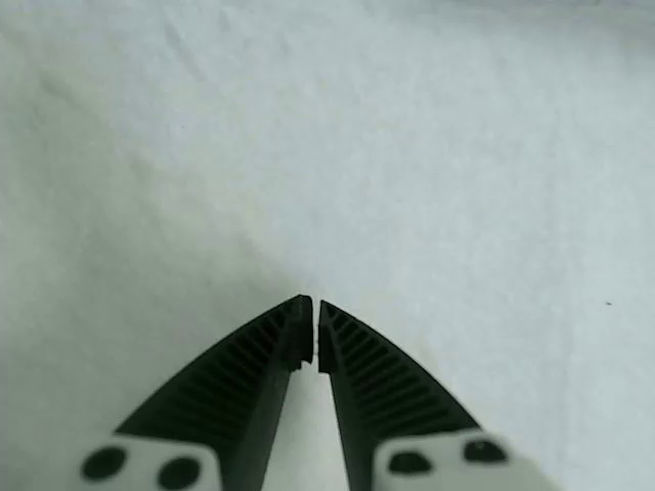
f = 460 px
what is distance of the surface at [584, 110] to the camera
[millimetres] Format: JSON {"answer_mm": 150}
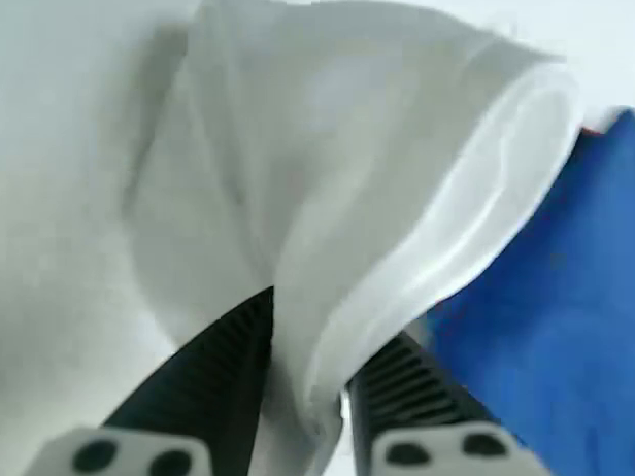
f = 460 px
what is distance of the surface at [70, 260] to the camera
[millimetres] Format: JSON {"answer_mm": 228}
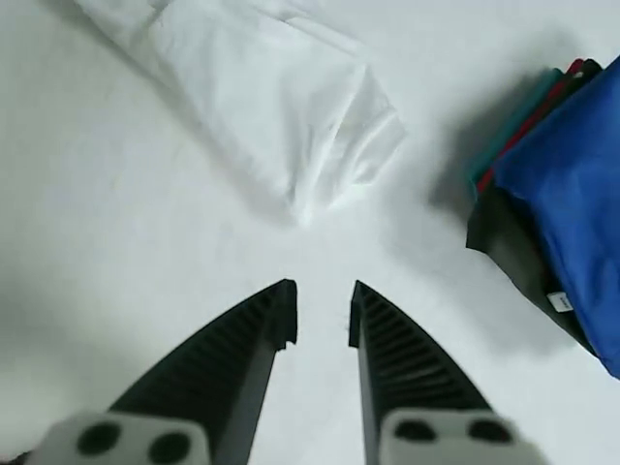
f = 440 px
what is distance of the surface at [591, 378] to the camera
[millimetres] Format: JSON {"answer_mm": 345}
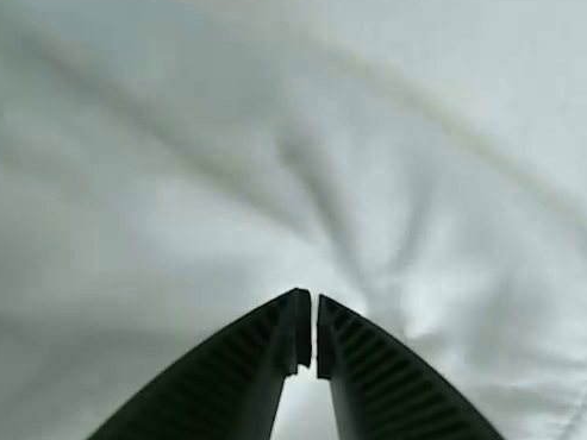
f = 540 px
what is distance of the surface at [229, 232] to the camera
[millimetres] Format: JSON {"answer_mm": 158}
